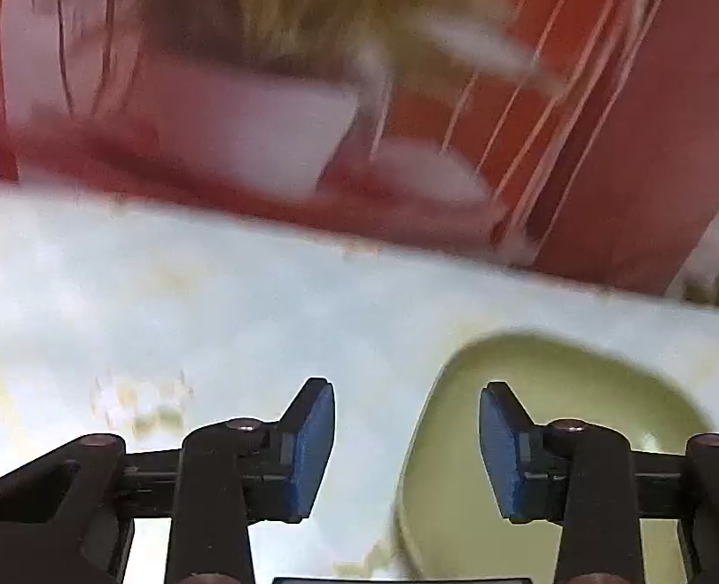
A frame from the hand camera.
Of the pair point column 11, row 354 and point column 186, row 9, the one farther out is point column 186, row 9.
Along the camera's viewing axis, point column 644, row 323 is 384 mm out.
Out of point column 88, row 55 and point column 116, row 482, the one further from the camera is point column 88, row 55.
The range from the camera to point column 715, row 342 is 381 mm.
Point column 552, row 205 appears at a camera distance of 444 mm.
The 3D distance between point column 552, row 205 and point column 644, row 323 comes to 109 mm.
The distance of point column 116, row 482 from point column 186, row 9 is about 341 mm.
